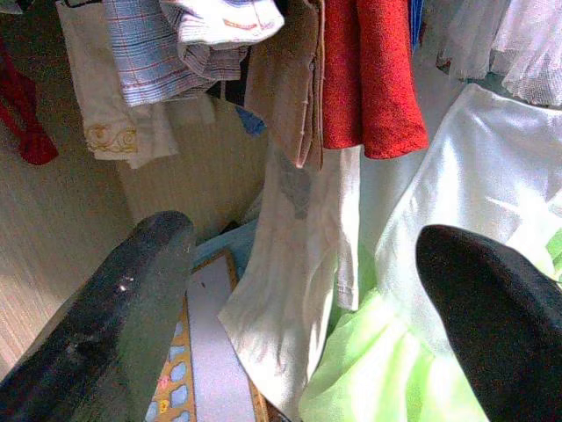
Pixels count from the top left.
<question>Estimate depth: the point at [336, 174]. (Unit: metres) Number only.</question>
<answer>0.294</answer>
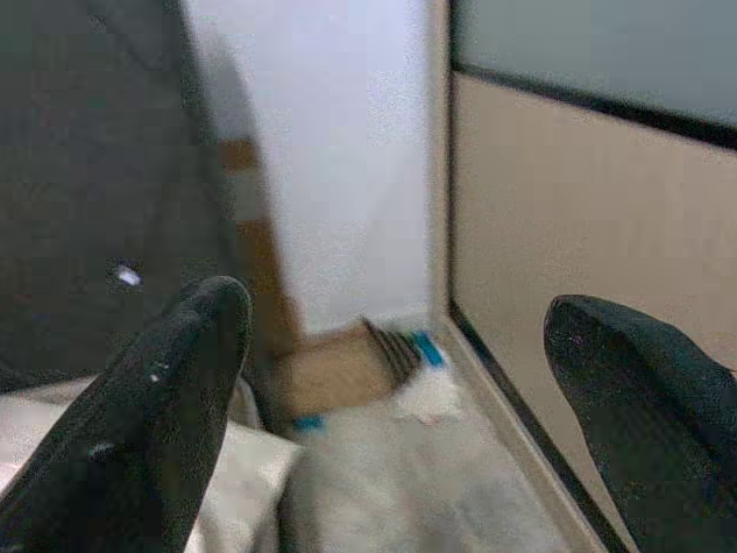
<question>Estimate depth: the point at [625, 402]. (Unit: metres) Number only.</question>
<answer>0.074</answer>
